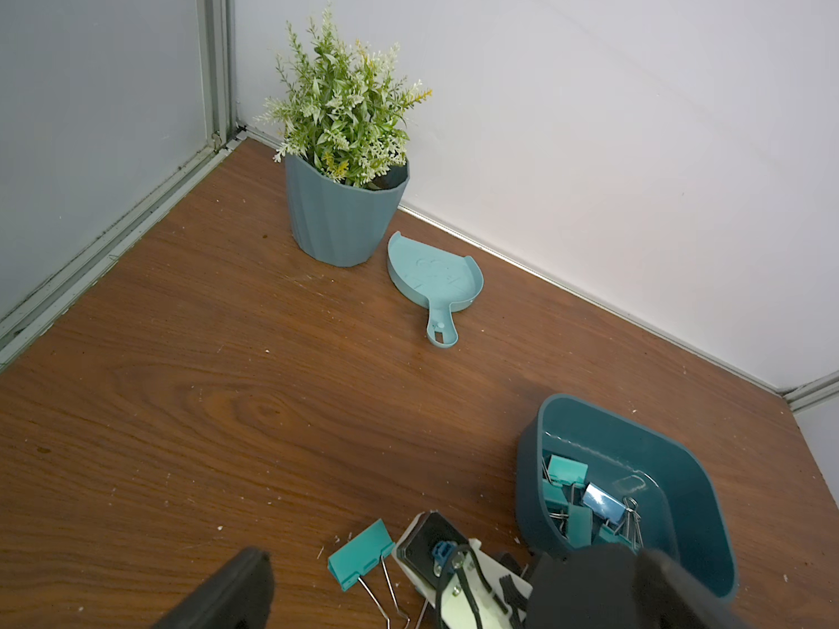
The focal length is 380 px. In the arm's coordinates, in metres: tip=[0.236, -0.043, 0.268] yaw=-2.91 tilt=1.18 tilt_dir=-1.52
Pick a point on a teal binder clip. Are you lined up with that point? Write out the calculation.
Teal binder clip: at (350, 562)
Where the gripper would land if lowered vertically: (303, 623)
Offset right in the image ≈ 0.027 m
Offset up in the image ≈ 0.037 m
Image right, in the arm's axes = (cos(yaw), sin(yaw)) = (cos(-2.91), sin(-2.91)) = (-0.973, -0.230)
Image up, in the arm's axes = (-sin(yaw), cos(yaw)) = (0.230, -0.973)
Move = offset right * image right + offset up * image up = 0.027 * (-0.973, -0.230) + 0.037 * (0.230, -0.973) = (-0.018, -0.042) m
Target = tip + move = (0.236, -0.043) + (-0.018, -0.042) = (0.218, -0.085) m
Length of the move = sqrt((-0.018)^2 + (-0.042)^2) = 0.046 m
Lined up (within 0.02 m)? 0.046 >= 0.02, so no
